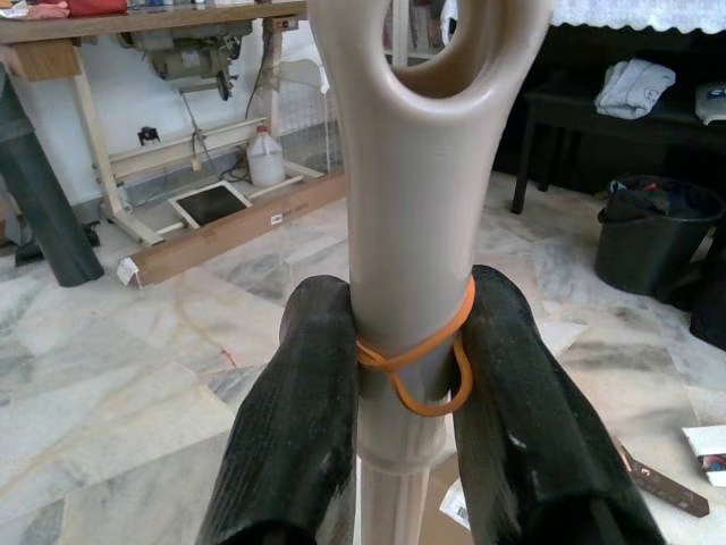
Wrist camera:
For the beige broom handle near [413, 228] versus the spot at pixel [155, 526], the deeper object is the spot at pixel [155, 526].
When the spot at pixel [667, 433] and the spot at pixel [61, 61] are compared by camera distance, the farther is the spot at pixel [61, 61].
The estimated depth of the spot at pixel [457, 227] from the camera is 8 cm.
